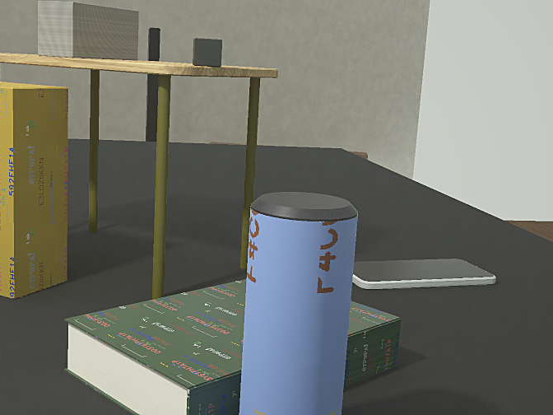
51 centimeters — is the phone near (419, 274) closer than that to the camera?
Options: No | Yes

No

Estimate the distance between the camera and the cube near (207, 52).
Options: 59.5 centimeters | 31.5 centimeters

59.5 centimeters

Give me the range from the camera to the block near (86, 31).
Options: 66.7 centimeters | 125.4 centimeters

66.7 centimeters

In this picture, how far from the camera is the spot at (114, 27)?
Options: 37.5 centimeters | 70.3 centimeters | 20.1 centimeters

70.3 centimeters

From the camera, how far is the spot at (66, 28)?
Options: 13.5 centimeters | 65.3 centimeters | 143.7 centimeters | 29.7 centimeters

65.3 centimeters

Please give distance of the cube near (207, 52) from the block near (86, 31).
Options: 3.2 centimeters | 14.0 centimeters | 6.7 centimeters | 29.2 centimeters

14.0 centimeters

Need to know if the spot at (297, 225) is further from the camera than the spot at (67, 353).
Options: Yes | No

No

